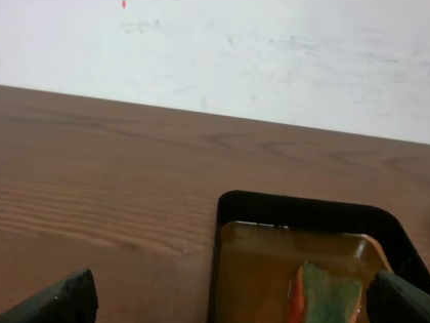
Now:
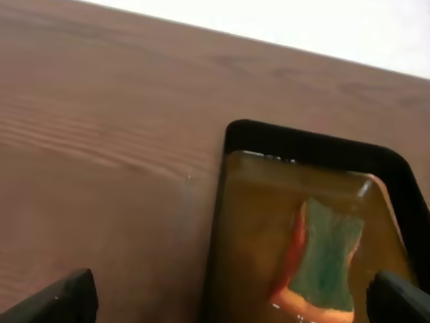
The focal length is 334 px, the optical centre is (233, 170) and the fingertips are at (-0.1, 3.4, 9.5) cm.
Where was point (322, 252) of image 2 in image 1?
[323, 317]
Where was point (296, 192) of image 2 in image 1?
[291, 258]
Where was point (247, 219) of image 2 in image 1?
[244, 290]
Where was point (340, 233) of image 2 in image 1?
[339, 296]
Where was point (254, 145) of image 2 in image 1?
[246, 214]
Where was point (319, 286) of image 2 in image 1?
out of view
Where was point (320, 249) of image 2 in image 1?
[321, 314]
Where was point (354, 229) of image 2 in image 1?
[353, 290]
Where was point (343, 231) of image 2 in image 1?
[342, 293]
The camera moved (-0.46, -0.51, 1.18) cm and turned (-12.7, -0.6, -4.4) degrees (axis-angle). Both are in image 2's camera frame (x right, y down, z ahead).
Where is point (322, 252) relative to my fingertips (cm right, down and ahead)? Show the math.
Same point in image 1: (323, 317)
Lens distortion: small
Without the rotation = (323, 317) rotated by (12.7, 0.6, 4.4) degrees = (312, 242)
Disparity in x = 312 - 322 = -10 px
Pixels from centre = 312 - 233 = 79 px
Depth = (focal length · move right - pixels from centre · move ahead) / disparity = (334 · (-0.46) - 79 · 1.18) / (-10) = (-153.64 - 93.22) / (-10) = -246.86 / (-10) = 24.7 cm
Right of the camera = (x - centre x) · depth / focal length = (322 - 233) · 24.7 / 334 = 6.6 cm
Down from the camera = (y - centre y) · depth / focal length = (252 - 170) · 24.7 / 334 = 6.1 cm
From the fingertips = (right, down, depth) - fingertips = (6.6, 6.1, 24.7) - (-0.1, 3.4, 9.5) = (6.7, 2.7, 15.2) cm
Between the fingers? no
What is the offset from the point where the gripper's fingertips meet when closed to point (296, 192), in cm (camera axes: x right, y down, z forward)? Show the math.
Same point in image 1: (291, 258)
Lens distortion: small
Without the rotation = (291, 258) rotated by (12.7, 0.6, 4.4) degrees = (289, 186)
Disparity in x = 289 - 296 = -7 px, too small to triangulate
Estimated depth ≈ 32.5 cm
Right of the camera = (x - centre x) · depth / focal length = (296 - 233) · 32.5 / 334 = 6.1 cm
Down from the camera = (y - centre y) · depth / focal length = (192 - 170) · 32.5 / 334 = 2.1 cm
From the fingertips = (right, down, depth) - fingertips = (6.1, 2.1, 32.5) - (-0.1, 3.4, 9.5) = (6.2, -1.3, 23.0) cm
Between the fingers? no
